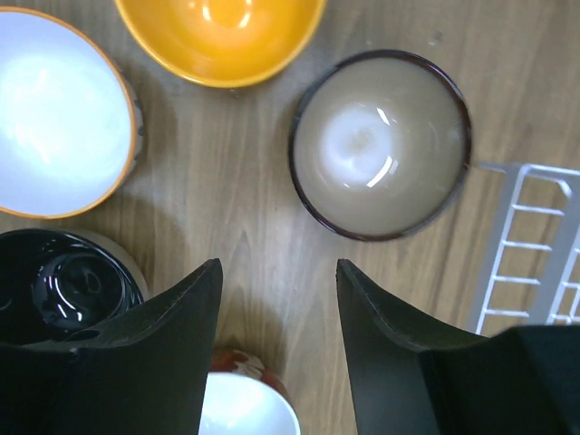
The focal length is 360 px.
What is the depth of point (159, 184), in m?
0.261
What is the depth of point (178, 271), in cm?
27.9
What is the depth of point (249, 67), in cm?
20.7
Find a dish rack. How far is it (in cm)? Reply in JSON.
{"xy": [555, 280], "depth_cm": 31.5}
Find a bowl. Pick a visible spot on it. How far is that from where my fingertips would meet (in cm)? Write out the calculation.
Where the fingertips would meet: at (277, 266), depth ≈ 14.9 cm
Bowl: at (214, 43), depth ≈ 22.3 cm
Forward = object depth − fingertip depth = 22.3 − 14.9 = 7.4 cm
Right of the fingertips ≈ -4.3 cm
Down from the fingertips ≈ -13.1 cm
Distance = √(forward² + right² + down²) = √(7.4² + (-4.3)² + (-13.1)²) = 15.6 cm
